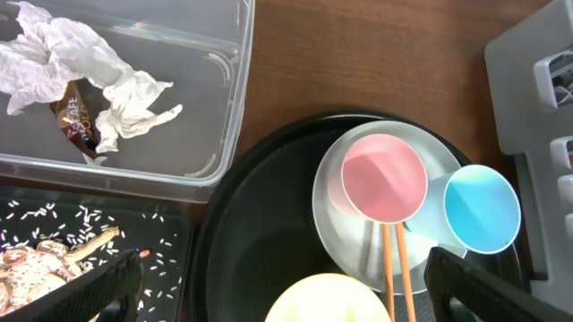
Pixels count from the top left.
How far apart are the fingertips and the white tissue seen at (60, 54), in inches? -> 12.2 in
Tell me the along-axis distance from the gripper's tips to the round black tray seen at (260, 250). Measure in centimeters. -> 16.0 cm
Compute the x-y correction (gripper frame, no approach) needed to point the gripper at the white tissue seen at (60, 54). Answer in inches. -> 8.5 in to the left, 1.7 in up
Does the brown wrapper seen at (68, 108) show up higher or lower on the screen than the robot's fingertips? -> higher
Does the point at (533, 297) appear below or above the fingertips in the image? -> below
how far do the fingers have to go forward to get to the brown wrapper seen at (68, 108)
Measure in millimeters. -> 194 mm
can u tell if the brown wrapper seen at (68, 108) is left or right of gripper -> left
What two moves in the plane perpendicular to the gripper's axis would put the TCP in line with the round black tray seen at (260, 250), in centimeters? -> 2.7 cm to the left, 14.4 cm down
